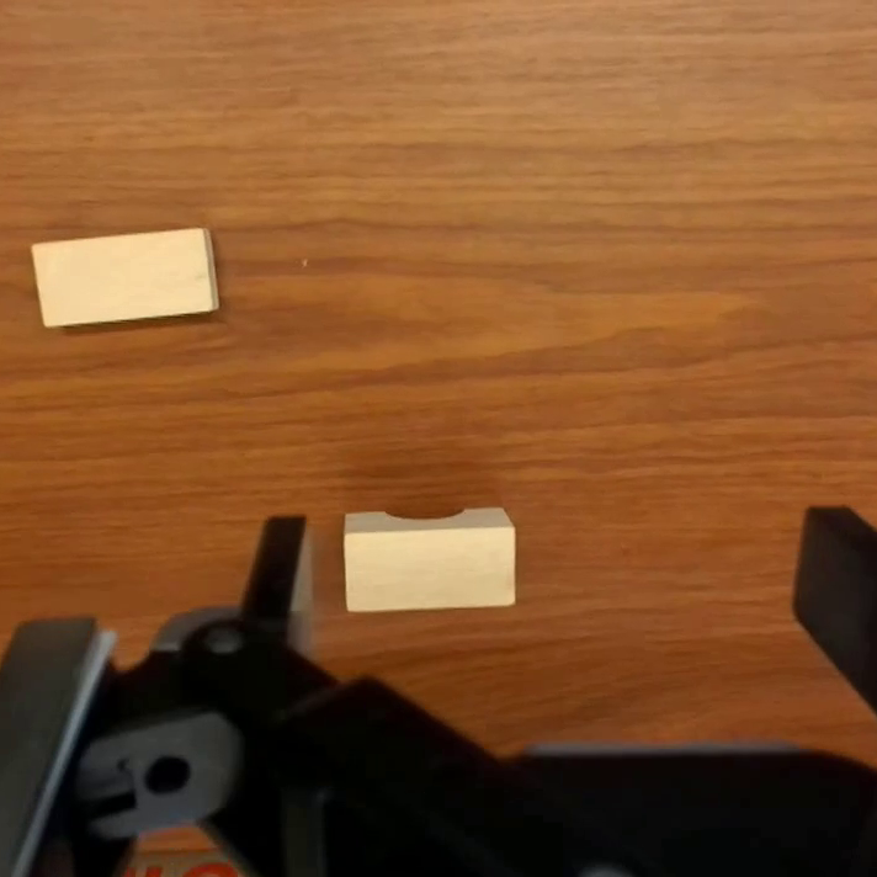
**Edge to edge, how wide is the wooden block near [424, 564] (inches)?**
1.3

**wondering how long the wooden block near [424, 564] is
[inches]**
2.4

